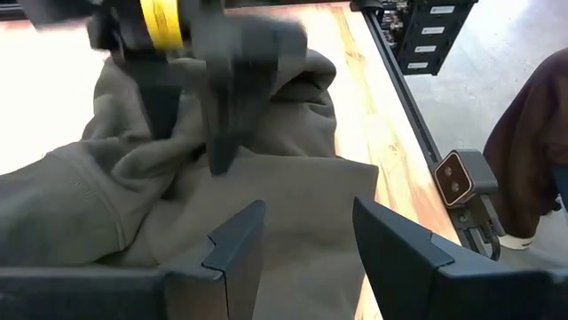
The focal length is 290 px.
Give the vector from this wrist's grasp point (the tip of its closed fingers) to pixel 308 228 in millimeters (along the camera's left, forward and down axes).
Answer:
(-9, 140, 37)

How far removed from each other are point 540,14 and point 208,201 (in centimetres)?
270.3

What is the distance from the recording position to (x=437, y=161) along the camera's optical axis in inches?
13.70

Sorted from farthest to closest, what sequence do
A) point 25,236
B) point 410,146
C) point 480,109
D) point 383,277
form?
point 480,109
point 410,146
point 25,236
point 383,277

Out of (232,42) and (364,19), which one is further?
(364,19)

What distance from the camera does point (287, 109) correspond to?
0.30 meters

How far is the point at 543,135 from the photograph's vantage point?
2.017ft

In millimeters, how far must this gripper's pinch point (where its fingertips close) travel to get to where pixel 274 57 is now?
91

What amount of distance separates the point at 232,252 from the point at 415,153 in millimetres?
340

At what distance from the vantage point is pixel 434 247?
6.7 centimetres

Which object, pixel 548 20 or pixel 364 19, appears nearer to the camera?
pixel 364 19

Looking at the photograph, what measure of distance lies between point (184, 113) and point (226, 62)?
107mm

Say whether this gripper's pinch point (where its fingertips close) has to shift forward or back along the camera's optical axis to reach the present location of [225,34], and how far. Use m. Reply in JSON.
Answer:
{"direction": "forward", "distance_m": 0.024}

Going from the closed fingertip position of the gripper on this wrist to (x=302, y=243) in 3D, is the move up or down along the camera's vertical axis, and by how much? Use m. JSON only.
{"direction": "down", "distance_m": 0.051}

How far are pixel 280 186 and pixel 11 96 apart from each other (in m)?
0.45

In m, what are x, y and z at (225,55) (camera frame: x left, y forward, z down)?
(0.029, 0.138, -0.051)

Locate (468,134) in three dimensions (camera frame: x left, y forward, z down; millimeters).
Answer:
(-861, 1351, -132)

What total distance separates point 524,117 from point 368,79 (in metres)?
0.46

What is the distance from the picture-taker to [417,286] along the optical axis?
0.213 feet

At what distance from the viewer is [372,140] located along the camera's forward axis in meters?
0.37

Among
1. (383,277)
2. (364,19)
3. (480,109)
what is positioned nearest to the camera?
(383,277)

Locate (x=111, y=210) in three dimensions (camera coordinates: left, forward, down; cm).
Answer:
(13.1, 21.4, 3.6)

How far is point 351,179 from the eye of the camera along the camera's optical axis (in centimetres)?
26.2

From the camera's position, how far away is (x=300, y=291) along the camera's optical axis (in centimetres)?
24.0

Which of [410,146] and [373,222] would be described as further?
[410,146]

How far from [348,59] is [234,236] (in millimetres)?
449

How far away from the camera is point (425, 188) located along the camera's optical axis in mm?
327
